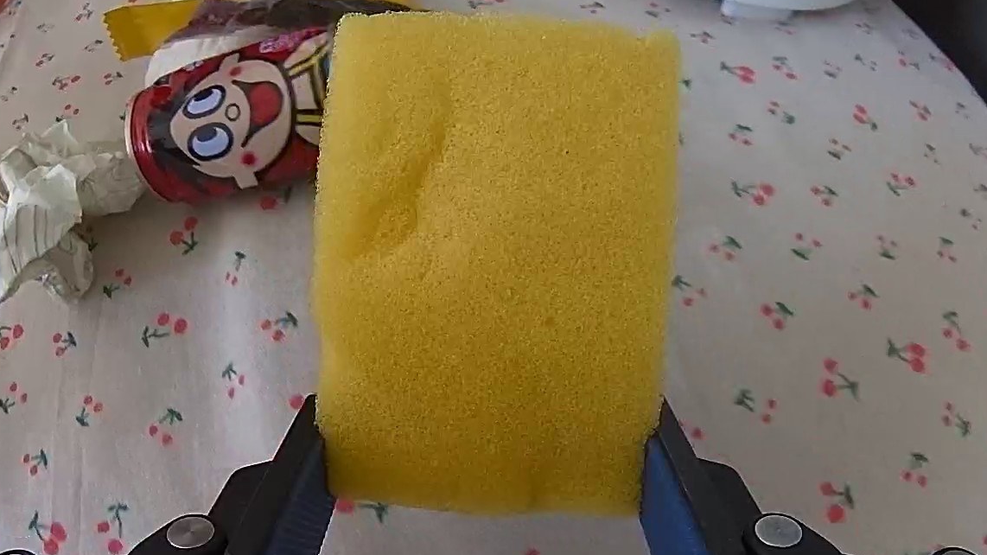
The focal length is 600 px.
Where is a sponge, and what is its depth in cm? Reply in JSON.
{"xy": [493, 256], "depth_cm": 10.1}
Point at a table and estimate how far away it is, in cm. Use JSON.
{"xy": [874, 256], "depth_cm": 18.1}
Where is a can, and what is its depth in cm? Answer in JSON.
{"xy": [226, 124], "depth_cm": 17.6}
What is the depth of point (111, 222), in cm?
21.0
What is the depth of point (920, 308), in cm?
16.9
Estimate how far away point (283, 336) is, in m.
0.180
